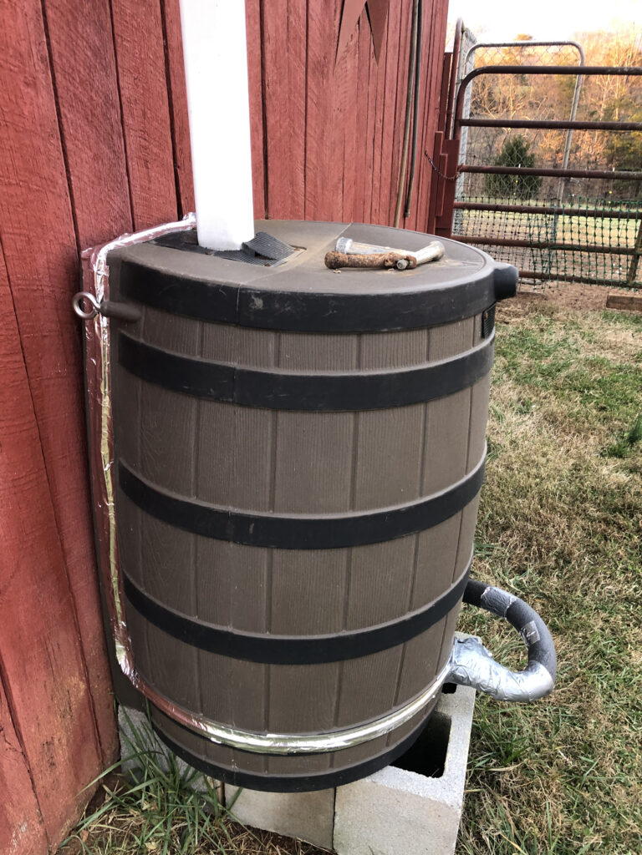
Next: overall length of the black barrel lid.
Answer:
About 0.57 m, I think.
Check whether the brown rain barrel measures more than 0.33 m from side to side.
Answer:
yes
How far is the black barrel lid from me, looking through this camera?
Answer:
That's 1.28 m.
